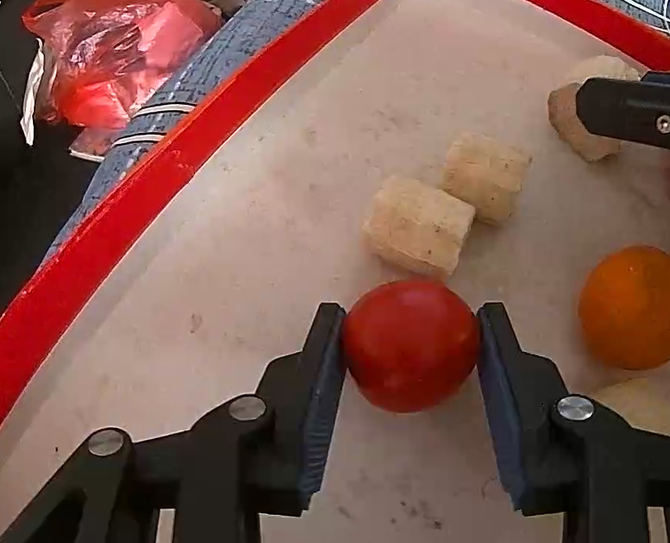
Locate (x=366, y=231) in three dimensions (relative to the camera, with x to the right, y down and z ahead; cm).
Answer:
(0.9, -1.1, 13.6)

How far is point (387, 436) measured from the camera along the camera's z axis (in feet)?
0.405

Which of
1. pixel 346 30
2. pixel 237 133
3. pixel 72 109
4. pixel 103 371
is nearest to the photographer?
pixel 103 371

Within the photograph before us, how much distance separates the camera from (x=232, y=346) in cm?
13.3

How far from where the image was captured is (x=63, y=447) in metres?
0.117

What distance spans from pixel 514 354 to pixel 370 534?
2.44 inches

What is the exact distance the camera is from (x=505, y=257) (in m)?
0.145

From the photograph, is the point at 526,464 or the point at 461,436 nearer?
the point at 526,464

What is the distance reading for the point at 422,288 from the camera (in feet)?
0.362

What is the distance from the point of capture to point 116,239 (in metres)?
0.127

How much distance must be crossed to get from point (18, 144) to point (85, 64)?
0.201m

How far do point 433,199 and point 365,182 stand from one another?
0.032 m

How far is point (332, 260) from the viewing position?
0.473 ft

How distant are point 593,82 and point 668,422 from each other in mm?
104

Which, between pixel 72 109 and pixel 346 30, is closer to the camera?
pixel 346 30

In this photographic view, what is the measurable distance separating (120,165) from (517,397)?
0.155 meters

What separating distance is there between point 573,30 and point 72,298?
22.3 cm

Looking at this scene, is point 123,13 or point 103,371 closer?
point 103,371

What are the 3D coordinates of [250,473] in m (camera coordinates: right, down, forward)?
(-0.015, 0.034, 0.074)

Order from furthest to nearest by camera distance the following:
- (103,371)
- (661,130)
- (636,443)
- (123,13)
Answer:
(123,13) → (103,371) → (661,130) → (636,443)

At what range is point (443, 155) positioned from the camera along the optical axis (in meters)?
0.160

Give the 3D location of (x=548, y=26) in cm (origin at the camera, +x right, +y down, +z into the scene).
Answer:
(9.5, -11.0, 18.2)

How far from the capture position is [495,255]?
0.145m
